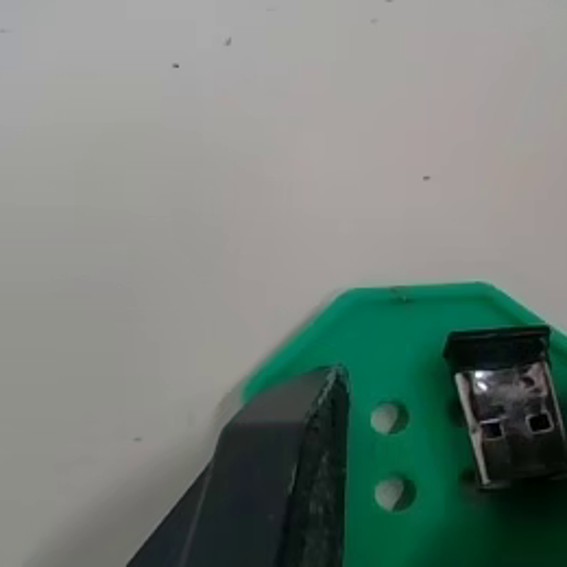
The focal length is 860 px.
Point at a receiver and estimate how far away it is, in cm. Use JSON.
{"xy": [513, 417], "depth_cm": 10.4}
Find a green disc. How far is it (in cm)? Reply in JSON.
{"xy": [459, 491], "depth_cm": 10.2}
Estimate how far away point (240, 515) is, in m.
0.07
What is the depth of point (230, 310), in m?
0.12
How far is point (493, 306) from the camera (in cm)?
11.7
